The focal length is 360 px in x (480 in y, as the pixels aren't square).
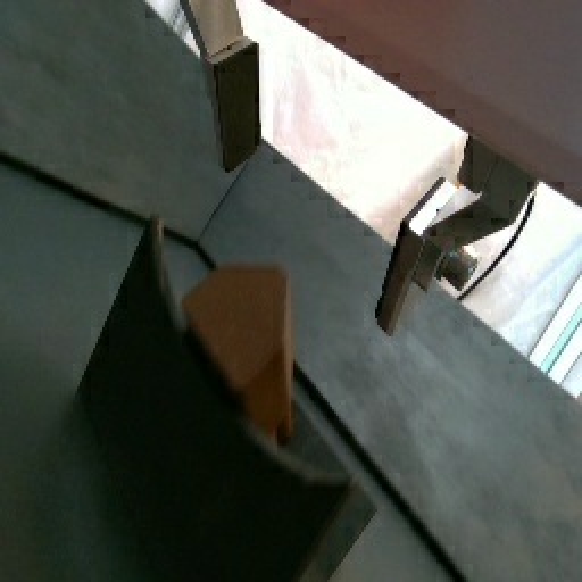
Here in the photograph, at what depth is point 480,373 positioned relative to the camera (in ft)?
1.199

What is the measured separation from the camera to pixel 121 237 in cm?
34.0

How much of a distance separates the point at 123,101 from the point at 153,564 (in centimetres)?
36.4

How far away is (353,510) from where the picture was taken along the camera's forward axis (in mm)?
189

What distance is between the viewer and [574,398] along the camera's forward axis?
0.354 meters

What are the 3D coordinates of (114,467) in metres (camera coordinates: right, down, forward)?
(-0.072, 0.055, 0.150)

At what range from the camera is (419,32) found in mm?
75

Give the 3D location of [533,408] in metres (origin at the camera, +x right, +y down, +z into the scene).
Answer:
(0.244, 0.084, 0.346)

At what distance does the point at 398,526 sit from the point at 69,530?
0.241m

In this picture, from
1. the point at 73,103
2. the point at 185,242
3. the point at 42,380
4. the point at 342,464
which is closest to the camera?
the point at 42,380

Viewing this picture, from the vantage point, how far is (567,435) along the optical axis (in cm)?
33.2

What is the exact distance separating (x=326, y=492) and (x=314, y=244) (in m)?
0.373

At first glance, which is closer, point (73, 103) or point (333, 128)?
point (73, 103)

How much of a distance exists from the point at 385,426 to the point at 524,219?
301 millimetres

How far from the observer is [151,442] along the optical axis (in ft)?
0.460

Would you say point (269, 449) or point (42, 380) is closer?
point (269, 449)

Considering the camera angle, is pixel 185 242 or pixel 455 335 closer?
pixel 455 335

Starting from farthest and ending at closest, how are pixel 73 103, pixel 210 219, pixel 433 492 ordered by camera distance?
pixel 210 219 → pixel 73 103 → pixel 433 492

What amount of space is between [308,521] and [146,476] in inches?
2.80

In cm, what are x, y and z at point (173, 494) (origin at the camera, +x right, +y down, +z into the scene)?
(-4.1, 5.6, 13.1)

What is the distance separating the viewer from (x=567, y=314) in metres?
0.423

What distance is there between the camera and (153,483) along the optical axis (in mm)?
137

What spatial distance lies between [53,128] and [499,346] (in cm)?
47.4
